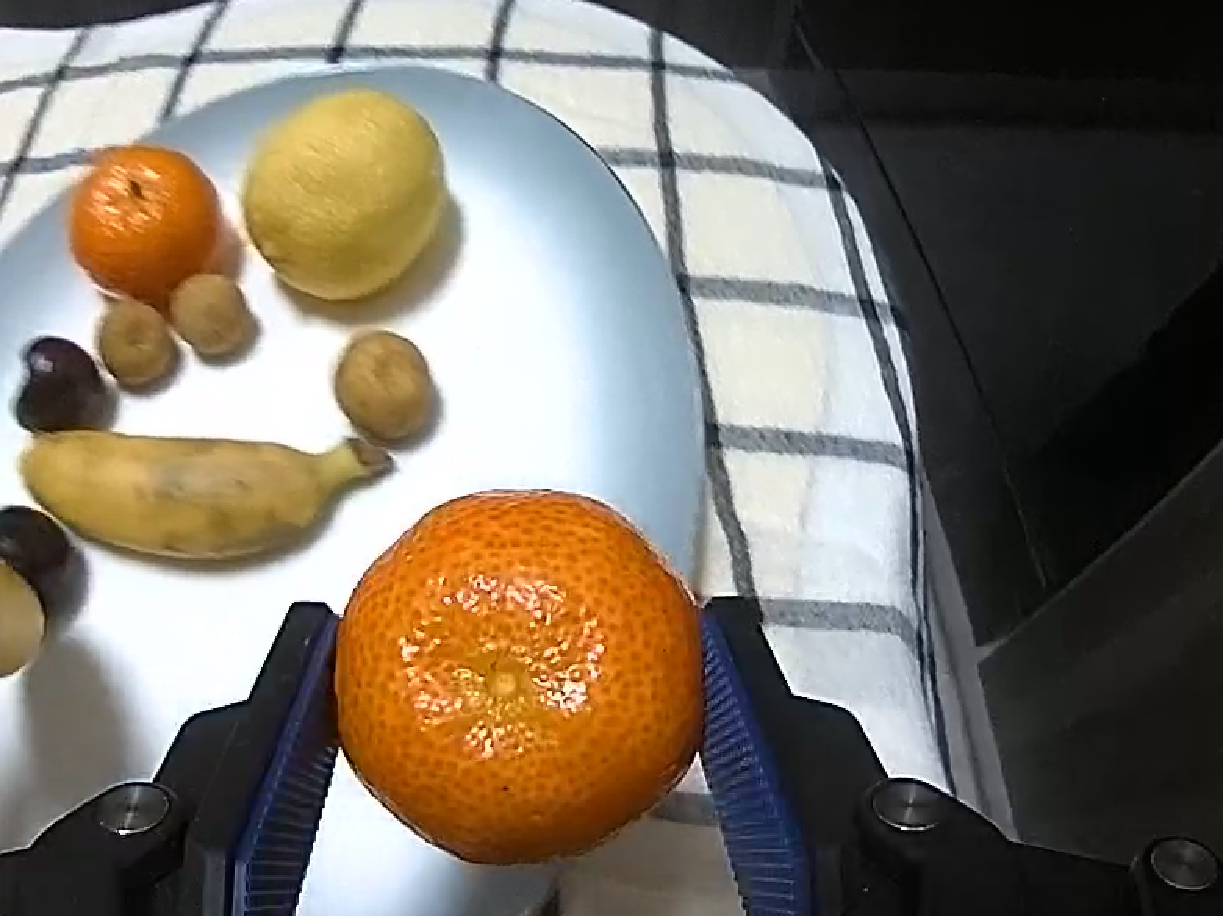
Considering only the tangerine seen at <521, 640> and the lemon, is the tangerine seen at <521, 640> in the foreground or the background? the foreground
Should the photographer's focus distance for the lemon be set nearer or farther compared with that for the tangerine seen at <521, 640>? farther
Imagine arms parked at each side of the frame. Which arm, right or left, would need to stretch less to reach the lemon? left
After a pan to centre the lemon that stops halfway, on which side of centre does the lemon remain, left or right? left
